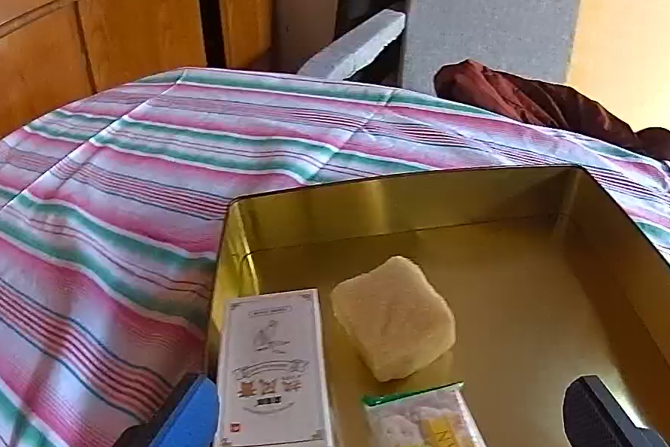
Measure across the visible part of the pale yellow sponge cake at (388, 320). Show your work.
Real size: about 5.6 cm
Endpoints: (355, 343), (435, 290)
Apparent size = sqrt((435 - 355)^2 + (343 - 290)^2) = 96 px
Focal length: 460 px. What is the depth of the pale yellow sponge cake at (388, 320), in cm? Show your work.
Distance = focal length * real size / apparent size = 460 * 5.6 / 96 = 26.8 cm
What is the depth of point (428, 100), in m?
0.532
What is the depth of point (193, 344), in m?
0.276
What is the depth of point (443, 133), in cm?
47.7
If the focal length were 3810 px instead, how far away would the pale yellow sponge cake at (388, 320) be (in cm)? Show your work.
Distance = focal length * real size / apparent size = 3810 * 5.6 / 96 = 222.2 cm
